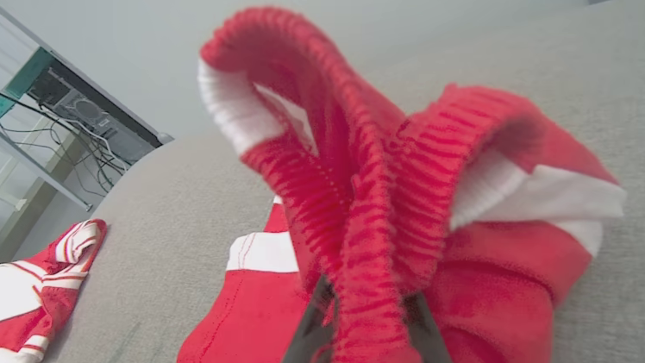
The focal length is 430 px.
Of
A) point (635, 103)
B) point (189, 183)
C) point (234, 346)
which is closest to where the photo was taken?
point (635, 103)

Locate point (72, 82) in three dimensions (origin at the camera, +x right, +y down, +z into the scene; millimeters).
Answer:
(-838, -328, 1550)

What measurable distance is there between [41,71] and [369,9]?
4.181ft

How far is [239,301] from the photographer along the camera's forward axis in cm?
24.9

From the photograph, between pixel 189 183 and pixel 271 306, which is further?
pixel 189 183

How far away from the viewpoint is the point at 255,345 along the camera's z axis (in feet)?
0.70

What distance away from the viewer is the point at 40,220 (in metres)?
2.38

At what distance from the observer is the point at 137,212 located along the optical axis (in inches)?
19.47

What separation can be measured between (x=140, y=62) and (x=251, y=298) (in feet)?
2.57

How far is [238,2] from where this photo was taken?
69.2cm

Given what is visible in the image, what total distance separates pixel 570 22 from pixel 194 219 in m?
0.32

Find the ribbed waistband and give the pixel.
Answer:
(362, 172)

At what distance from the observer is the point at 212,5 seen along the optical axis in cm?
72.9

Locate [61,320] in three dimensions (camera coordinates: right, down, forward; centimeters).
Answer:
(-25.5, 13.7, 42.3)

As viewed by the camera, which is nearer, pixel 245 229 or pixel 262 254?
pixel 262 254

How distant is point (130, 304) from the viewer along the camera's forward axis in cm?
36.2

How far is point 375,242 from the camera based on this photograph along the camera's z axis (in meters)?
0.08

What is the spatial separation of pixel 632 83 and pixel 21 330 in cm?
57.9
